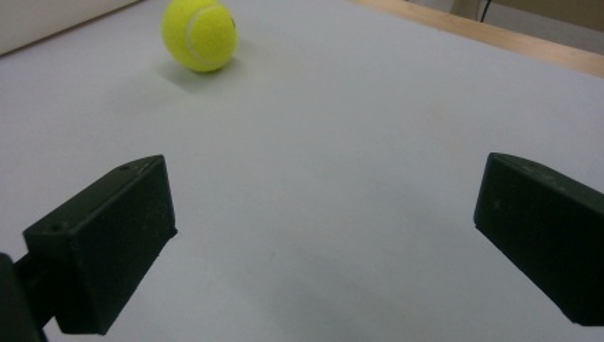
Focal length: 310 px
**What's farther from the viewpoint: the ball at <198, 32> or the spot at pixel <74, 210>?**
the ball at <198, 32>

